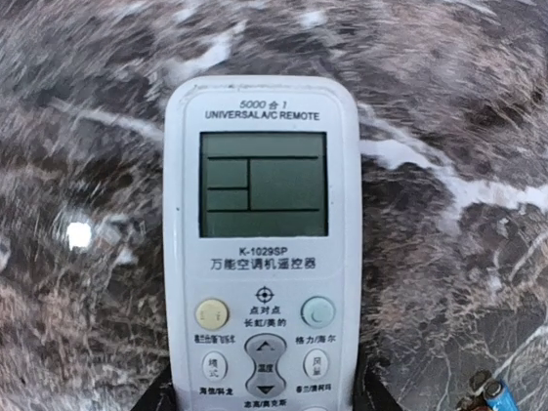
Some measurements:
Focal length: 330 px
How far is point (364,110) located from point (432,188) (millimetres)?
34 mm
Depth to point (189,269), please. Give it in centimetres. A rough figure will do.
7 cm
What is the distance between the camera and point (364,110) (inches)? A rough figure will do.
4 in
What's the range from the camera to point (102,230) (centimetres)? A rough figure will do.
10 cm
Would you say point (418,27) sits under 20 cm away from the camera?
yes
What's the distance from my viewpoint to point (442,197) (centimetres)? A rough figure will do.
10 cm
